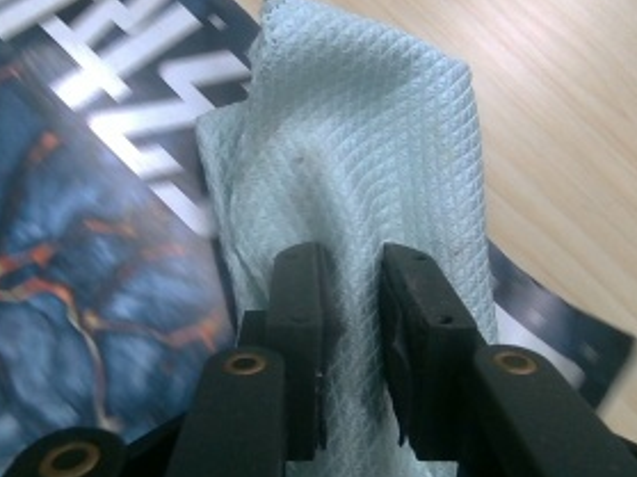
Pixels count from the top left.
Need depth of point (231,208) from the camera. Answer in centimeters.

9.7

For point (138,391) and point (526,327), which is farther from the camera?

point (526,327)

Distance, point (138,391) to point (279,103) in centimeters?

6.5

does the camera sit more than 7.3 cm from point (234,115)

Yes

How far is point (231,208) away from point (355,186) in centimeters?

2.5

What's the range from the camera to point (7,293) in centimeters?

9.9

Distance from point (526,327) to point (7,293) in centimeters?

12.5

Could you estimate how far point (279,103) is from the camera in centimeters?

10.1

